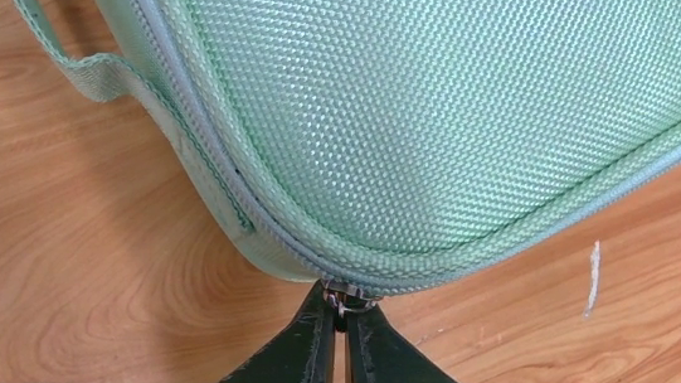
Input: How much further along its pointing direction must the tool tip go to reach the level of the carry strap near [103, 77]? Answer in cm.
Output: roughly 6.6 cm
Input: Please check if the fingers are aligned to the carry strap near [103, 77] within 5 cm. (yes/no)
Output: no
